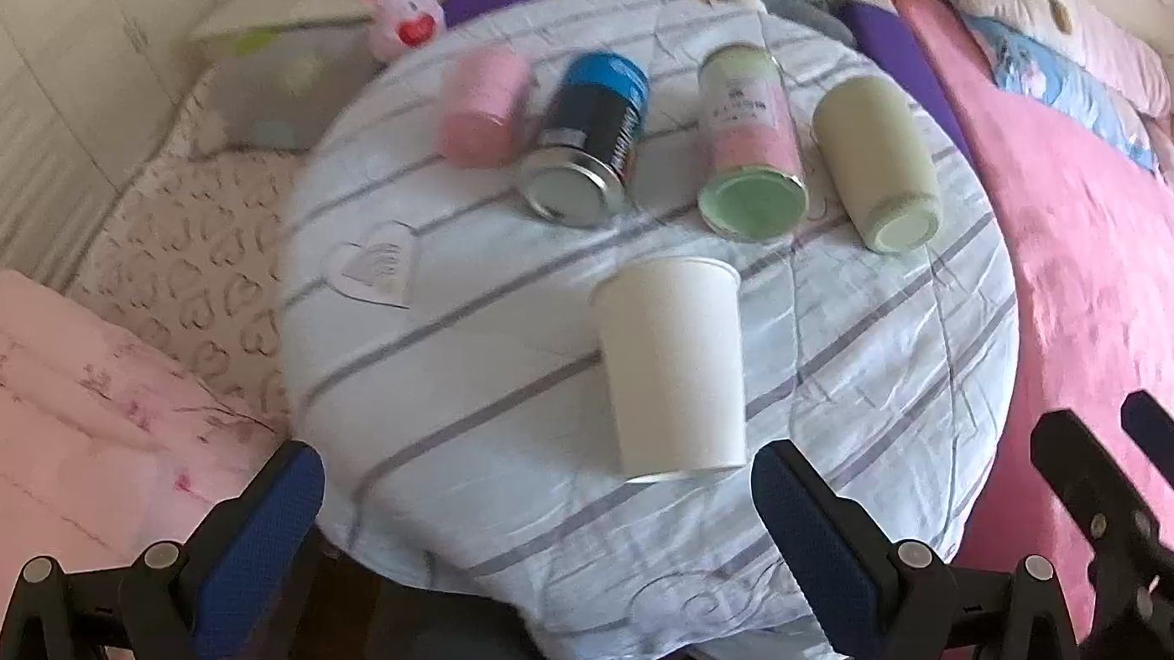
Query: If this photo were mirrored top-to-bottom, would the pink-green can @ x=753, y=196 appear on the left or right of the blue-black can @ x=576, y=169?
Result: right
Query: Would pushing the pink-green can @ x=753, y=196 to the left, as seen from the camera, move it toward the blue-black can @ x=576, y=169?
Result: yes
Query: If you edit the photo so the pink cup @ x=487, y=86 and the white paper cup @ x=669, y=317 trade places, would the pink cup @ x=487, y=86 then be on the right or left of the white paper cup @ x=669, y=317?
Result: right
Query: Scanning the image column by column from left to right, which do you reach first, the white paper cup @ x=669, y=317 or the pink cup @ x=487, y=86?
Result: the pink cup
